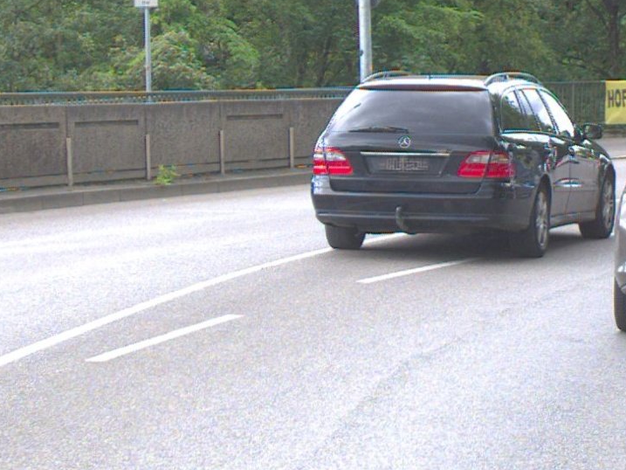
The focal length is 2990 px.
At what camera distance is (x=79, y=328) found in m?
17.7

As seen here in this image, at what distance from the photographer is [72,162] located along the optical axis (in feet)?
105

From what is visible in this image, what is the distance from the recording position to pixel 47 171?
31.4 m

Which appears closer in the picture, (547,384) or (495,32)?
(547,384)

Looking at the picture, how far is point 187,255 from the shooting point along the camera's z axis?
24.1m

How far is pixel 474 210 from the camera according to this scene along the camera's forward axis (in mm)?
23135

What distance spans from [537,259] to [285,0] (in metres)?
32.6

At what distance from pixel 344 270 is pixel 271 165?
1446cm

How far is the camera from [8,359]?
16.0 meters

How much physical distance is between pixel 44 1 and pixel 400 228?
25533mm

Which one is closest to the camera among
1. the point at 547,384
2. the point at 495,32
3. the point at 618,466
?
the point at 618,466

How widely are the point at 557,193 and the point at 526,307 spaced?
423 cm

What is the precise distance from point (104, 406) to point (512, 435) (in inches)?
78.5

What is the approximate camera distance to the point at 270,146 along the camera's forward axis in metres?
37.0

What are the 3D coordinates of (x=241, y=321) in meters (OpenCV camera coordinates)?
(-0.44, 0.53, 18.42)

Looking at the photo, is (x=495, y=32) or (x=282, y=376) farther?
(x=495, y=32)

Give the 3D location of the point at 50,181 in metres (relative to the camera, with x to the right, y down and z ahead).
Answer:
(-2.76, -0.56, 31.41)

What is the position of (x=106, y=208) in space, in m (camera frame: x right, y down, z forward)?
(-2.15, -0.28, 31.03)

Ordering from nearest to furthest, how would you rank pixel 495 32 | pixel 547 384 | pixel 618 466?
pixel 618 466 < pixel 547 384 < pixel 495 32

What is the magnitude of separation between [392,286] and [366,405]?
748 cm

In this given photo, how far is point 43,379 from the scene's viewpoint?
1498 centimetres

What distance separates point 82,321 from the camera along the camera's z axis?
1826cm
